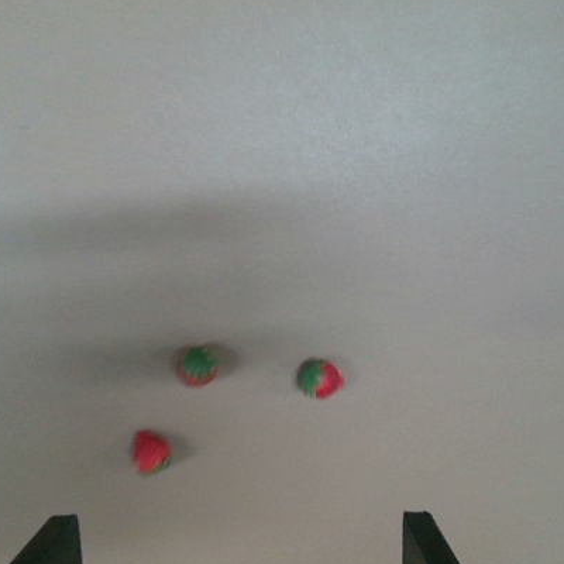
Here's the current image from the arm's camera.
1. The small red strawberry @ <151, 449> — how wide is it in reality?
1.2 inches
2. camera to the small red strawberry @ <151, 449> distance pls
17.6 inches
